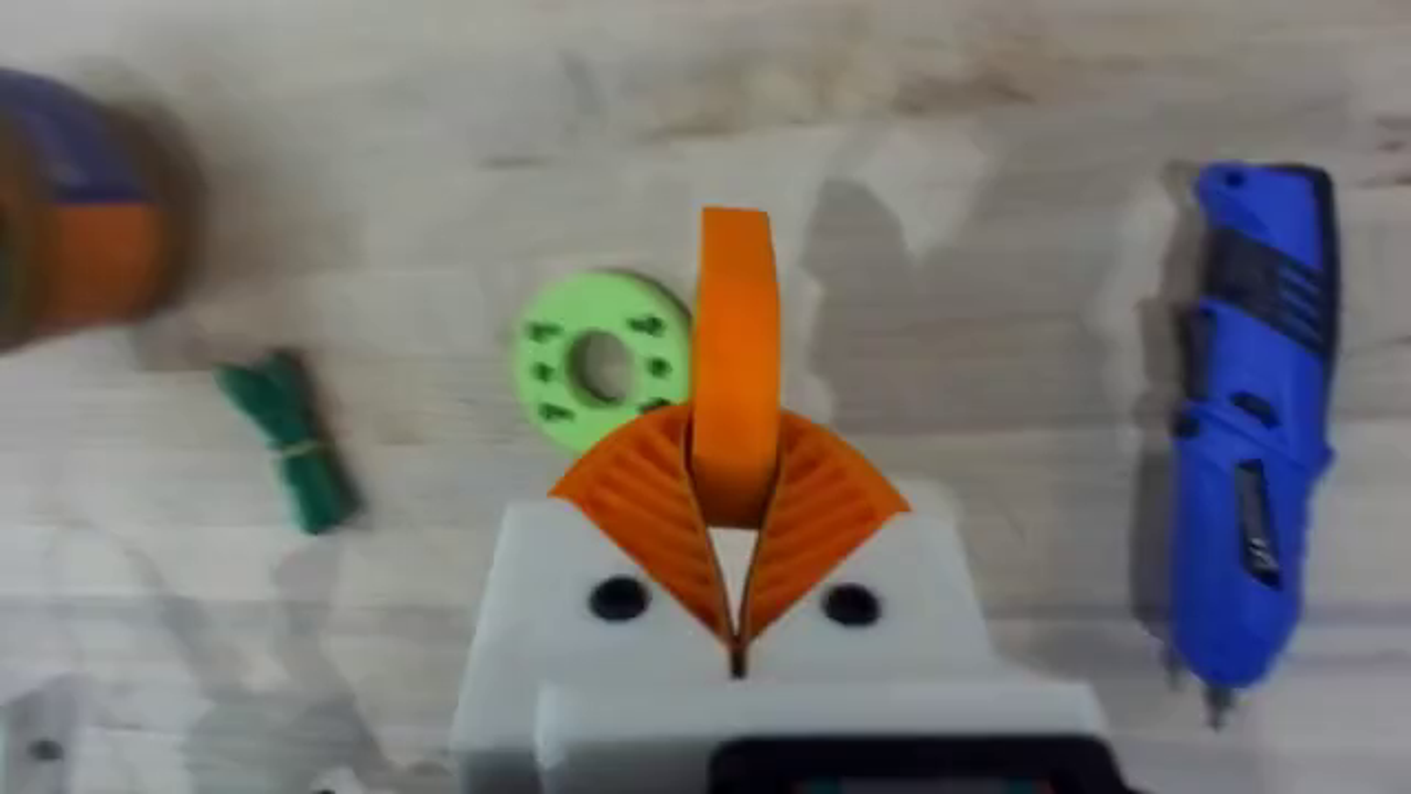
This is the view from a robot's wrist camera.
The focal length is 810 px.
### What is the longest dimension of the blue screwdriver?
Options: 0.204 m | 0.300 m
0.204 m

